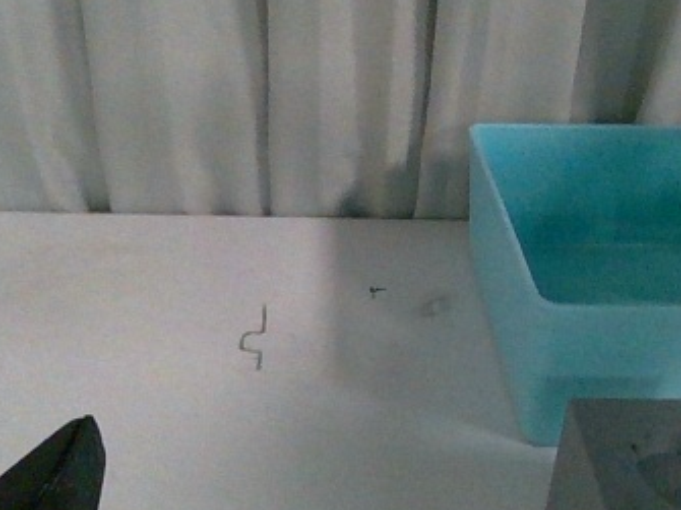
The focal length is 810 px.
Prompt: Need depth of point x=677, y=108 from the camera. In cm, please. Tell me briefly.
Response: Estimated at 62 cm.

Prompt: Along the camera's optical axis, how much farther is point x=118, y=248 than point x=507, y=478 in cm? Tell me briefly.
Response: Close to 19 cm.

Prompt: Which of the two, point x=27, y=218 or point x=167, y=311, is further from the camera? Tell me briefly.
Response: Point x=27, y=218 is further away.

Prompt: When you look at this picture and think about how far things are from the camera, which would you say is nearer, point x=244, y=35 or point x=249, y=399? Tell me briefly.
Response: point x=249, y=399

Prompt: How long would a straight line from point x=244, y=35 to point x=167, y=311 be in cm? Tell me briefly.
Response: Looks like 21 cm.

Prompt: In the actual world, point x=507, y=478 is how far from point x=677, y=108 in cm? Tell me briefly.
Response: Just about 34 cm.

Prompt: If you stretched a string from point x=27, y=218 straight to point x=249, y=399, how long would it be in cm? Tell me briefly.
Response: It's about 30 cm.

